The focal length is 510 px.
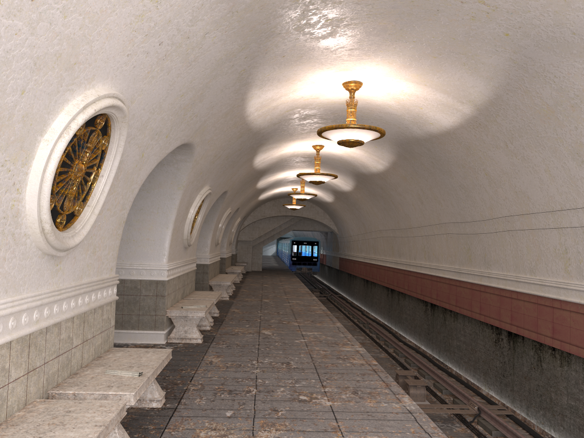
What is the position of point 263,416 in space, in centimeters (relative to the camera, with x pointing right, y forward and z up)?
(-27, 469, -183)

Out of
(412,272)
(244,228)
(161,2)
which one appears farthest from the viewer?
(244,228)

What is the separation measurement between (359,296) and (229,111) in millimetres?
16467

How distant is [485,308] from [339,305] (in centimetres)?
1310

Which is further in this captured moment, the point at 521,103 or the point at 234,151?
the point at 234,151

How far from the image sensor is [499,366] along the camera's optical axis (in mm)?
8844

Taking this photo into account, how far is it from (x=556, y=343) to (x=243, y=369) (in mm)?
4324

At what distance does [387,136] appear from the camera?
10029 mm

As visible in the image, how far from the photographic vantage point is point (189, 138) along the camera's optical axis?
20.5 ft

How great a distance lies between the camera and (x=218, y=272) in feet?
54.8

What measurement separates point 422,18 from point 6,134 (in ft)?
13.8

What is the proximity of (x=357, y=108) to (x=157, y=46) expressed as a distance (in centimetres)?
553

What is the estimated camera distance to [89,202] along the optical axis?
3977 mm

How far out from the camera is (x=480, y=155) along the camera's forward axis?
314 inches

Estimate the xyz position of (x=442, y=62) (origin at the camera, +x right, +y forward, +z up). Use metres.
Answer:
(1.85, 6.19, 1.92)

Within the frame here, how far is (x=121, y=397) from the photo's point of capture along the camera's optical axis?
3.61 meters

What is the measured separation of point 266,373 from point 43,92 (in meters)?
4.44

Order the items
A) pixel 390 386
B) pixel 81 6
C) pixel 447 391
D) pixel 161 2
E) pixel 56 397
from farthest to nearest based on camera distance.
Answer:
pixel 447 391
pixel 390 386
pixel 56 397
pixel 161 2
pixel 81 6

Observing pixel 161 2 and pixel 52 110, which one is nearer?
pixel 52 110

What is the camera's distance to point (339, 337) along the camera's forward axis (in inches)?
349

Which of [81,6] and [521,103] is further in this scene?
[521,103]

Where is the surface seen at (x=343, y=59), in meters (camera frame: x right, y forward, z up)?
(0.66, 6.48, 2.04)

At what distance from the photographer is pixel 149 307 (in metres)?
7.83
